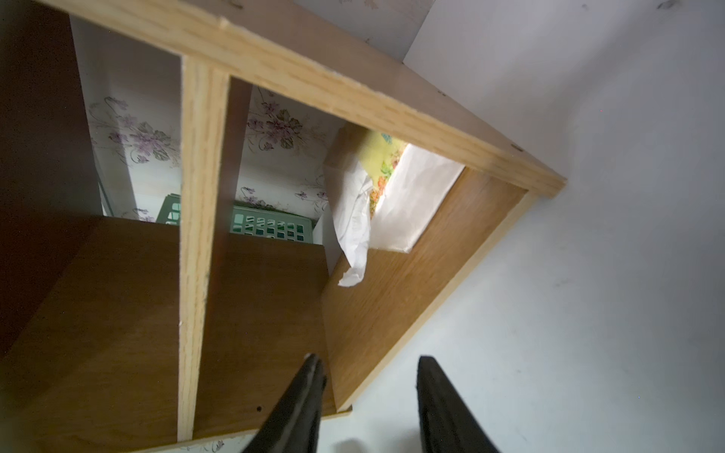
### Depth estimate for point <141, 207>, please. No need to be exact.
About 0.51 meters from the camera.

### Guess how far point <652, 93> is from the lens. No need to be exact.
0.11 meters or so.

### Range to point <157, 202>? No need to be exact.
Somewhere near 0.51 meters.

